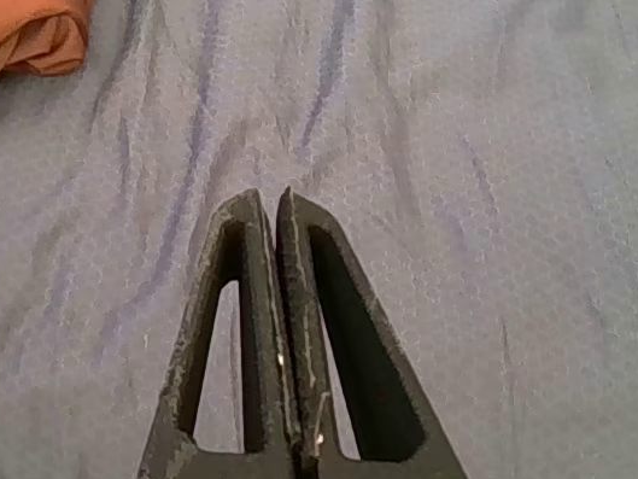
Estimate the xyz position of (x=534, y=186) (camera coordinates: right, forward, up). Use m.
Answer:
(0.103, 0.395, 0.026)

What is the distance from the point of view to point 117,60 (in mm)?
431

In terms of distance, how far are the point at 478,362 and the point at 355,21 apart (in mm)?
221

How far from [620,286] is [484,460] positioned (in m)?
0.11

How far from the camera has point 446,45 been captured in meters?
0.45

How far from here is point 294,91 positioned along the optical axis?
420 millimetres

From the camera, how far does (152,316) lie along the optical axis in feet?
1.08

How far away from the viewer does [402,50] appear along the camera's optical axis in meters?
0.45

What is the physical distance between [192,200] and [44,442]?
0.13m

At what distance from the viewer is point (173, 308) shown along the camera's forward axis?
1.094ft

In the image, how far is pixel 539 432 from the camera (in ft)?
1.06

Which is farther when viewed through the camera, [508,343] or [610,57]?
[610,57]

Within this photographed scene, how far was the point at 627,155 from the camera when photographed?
0.41m

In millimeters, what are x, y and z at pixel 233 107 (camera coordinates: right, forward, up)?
(-46, 409, 70)

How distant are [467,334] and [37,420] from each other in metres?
0.18

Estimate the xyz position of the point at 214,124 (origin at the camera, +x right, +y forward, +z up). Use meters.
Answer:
(-0.056, 0.401, 0.060)

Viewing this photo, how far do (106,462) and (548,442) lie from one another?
178 millimetres

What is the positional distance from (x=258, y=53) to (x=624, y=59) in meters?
0.20

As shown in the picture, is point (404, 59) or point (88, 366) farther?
point (404, 59)

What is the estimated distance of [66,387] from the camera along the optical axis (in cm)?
31.1
